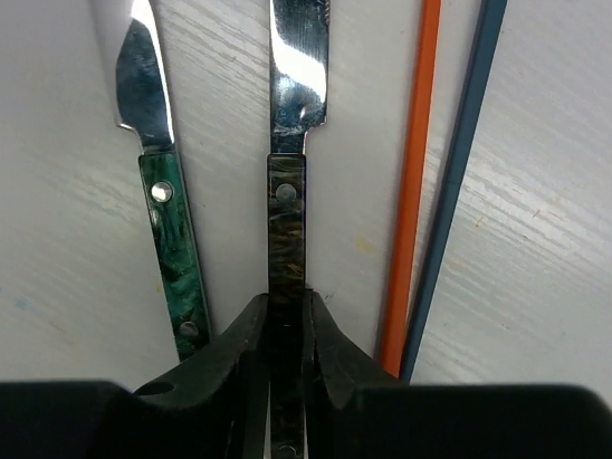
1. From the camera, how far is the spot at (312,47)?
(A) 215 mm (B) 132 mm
(B)
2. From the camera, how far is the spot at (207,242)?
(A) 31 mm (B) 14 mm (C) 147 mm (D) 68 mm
(C)
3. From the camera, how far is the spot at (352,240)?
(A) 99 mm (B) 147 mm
(B)
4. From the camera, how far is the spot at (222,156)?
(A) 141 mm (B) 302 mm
(A)
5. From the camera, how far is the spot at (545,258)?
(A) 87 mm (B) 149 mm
(B)
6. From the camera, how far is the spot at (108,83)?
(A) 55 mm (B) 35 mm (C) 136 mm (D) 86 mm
(C)
